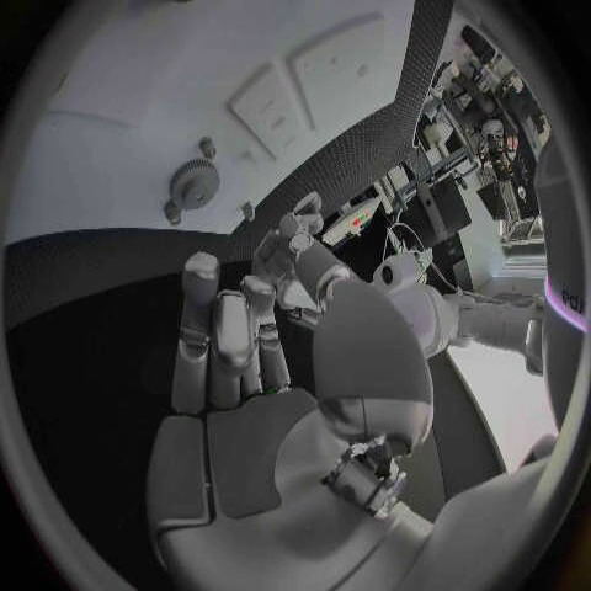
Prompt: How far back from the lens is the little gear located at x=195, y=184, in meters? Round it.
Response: Approx. 0.15 meters.

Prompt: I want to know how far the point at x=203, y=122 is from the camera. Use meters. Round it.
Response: Approx. 0.11 meters.

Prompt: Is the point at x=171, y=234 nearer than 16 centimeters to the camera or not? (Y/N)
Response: N.

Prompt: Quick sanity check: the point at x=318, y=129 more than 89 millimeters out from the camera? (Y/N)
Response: Y.

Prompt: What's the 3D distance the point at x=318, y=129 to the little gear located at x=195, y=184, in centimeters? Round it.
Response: Approx. 17 centimeters.

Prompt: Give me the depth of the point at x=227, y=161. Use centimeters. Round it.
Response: Approx. 17 centimeters.

